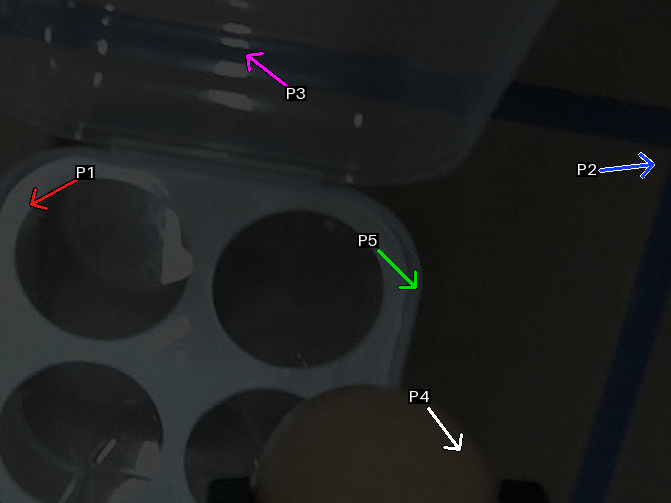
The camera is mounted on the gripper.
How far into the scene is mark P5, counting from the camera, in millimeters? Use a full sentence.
From the viewpoint of this photo, mark P5 is 206 millimeters away.
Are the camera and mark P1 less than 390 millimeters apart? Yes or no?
Yes.
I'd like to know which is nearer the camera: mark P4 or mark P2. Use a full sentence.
When mark P4 and mark P2 are compared by distance to the camera, the closer is mark P4.
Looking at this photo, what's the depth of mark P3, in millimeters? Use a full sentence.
Mark P3 has a depth from the camera of 219 millimeters.
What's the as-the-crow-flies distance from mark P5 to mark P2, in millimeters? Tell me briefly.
Straight-line distance, mark P5 to mark P2: 75 millimeters.
